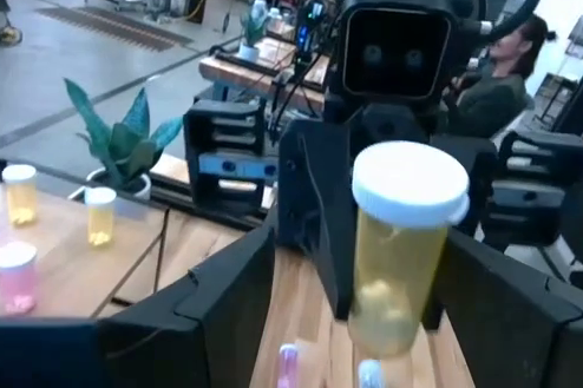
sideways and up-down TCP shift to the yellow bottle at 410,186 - 0.9 centimetres right, 2.3 centimetres up
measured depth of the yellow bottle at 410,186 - 8.9 centimetres
